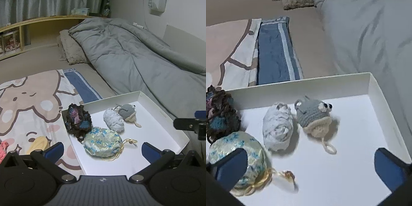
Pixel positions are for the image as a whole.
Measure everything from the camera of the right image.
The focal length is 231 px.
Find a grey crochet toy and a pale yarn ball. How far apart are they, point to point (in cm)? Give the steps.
Grey crochet toy: pixel (313, 116), depth ≈ 33.8 cm
Pale yarn ball: pixel (279, 130), depth ≈ 32.9 cm
Difference in the image plane ≈ 5.3 cm
Depth difference = 33.8 - 32.9 = 0.9 cm
Distance = sqrt(difference in the image plane^2 + depth difference^2) = sqrt(5.3^2 + 0.9^2) = 5.4 cm
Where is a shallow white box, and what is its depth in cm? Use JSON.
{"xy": [382, 102], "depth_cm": 35.3}
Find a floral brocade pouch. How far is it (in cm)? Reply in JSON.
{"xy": [258, 158], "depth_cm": 30.5}
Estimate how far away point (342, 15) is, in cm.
52.1
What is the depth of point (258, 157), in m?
0.306
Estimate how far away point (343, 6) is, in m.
0.537
